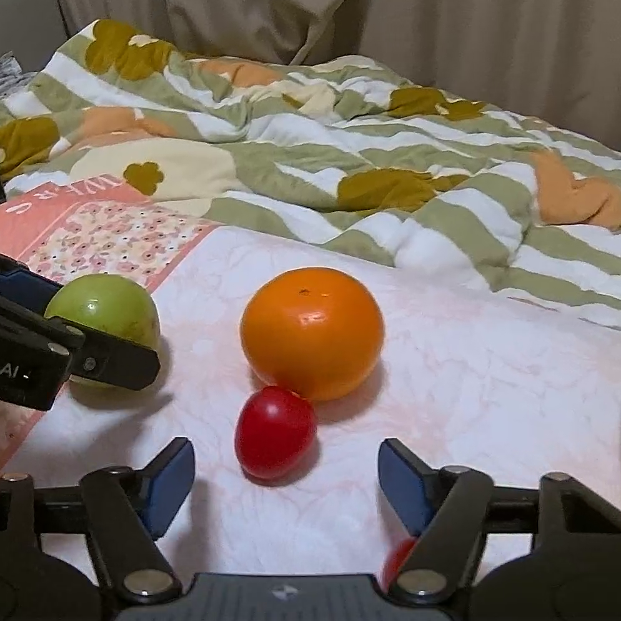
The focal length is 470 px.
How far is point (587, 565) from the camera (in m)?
0.052
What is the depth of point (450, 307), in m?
0.242
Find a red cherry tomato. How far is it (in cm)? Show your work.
Location: (275, 434)
Endpoints: (236, 425), (313, 448)
Apparent size = √((313 − 236)² + (448 − 425)²) = 80 px
True size ≈ 3.0 cm
Depth = focal length × true size ÷ apparent size = 470 × 3.0 ÷ 80 = 17.6 cm
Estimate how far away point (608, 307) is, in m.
0.471
